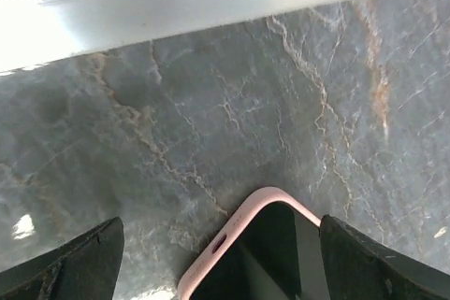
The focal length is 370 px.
Input: Looking down the gripper's axis, how far ahead of the tips is the pink-cased phone at (268, 194), in cm? Answer in JSON.
Output: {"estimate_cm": 2}
Input: Test item: indicate whether the pink-cased phone at (268, 194) is located left or right of the gripper. Answer in JSON.
Output: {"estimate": "right"}
